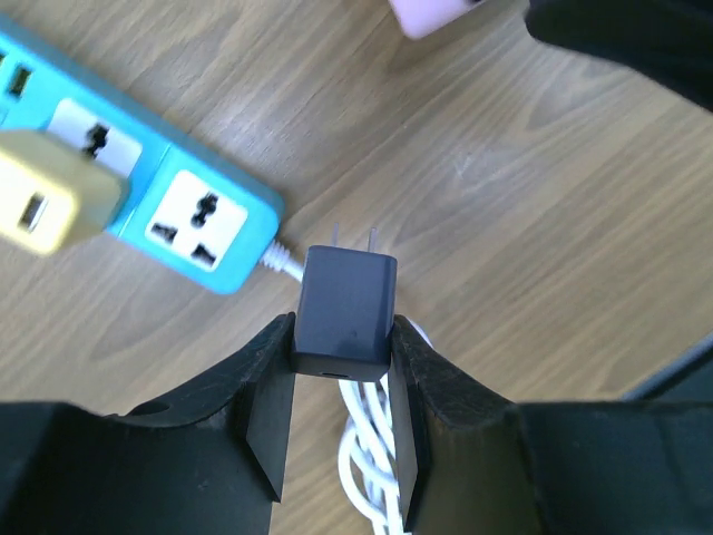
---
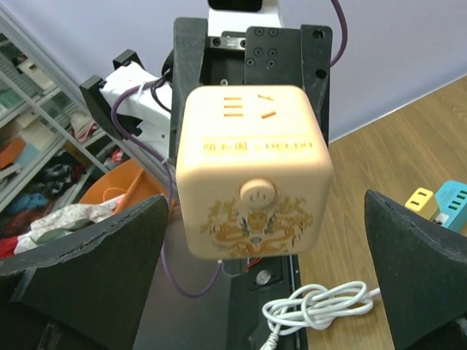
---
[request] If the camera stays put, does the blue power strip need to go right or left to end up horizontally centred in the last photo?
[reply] left
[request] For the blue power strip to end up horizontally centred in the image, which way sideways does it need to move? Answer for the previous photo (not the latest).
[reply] right
